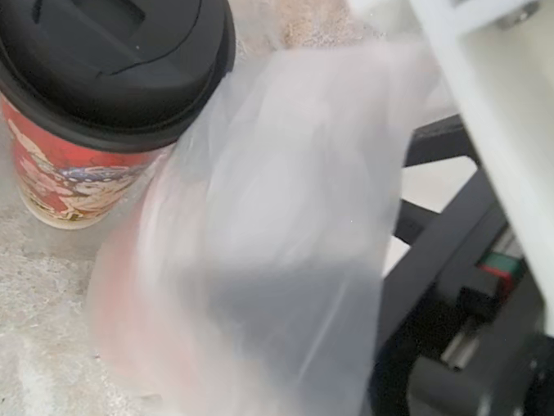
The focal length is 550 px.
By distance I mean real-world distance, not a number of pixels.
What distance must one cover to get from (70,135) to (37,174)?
0.272ft

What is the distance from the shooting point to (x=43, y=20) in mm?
164

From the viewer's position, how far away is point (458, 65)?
0.09 metres

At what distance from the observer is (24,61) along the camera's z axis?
0.17 meters

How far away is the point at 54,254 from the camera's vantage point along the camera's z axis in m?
0.32

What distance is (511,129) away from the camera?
0.286 ft

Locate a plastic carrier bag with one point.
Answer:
[264, 283]

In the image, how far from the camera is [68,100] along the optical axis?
170 millimetres

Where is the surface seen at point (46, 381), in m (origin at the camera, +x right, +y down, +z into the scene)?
(-0.128, 0.089, 0.303)

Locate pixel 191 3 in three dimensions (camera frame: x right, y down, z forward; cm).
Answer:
(-3.0, -6.6, 18.9)

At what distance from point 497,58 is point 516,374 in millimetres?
52

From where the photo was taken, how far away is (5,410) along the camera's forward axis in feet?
0.95

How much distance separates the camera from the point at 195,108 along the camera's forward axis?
188 mm

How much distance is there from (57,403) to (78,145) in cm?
17.9
